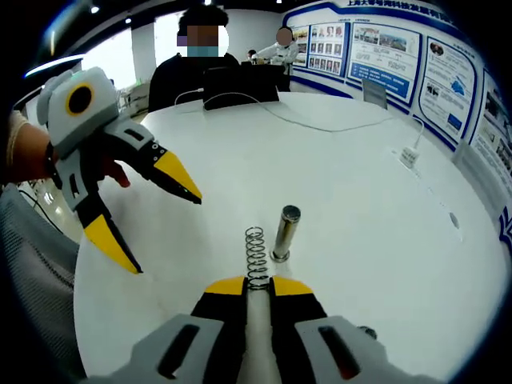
**Nearer to camera: the pin, or the spring? Answer in JSON.**
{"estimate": "pin"}

**I'm curious how wide the spring is. Give it in centimeters. Answer in JSON.**
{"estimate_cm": 1.6}

